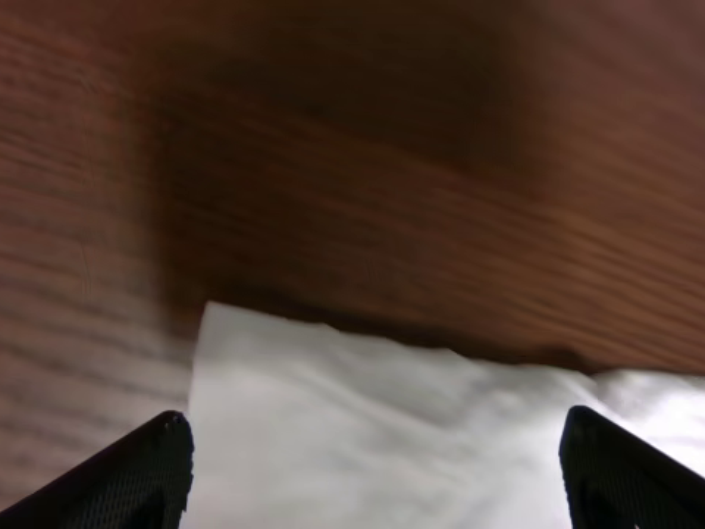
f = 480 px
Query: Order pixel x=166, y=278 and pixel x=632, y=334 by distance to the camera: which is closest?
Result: Pixel x=166, y=278
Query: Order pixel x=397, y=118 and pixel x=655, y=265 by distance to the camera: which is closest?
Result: Pixel x=397, y=118
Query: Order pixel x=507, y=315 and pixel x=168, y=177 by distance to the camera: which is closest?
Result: Pixel x=168, y=177
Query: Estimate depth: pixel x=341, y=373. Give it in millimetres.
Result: 154 millimetres
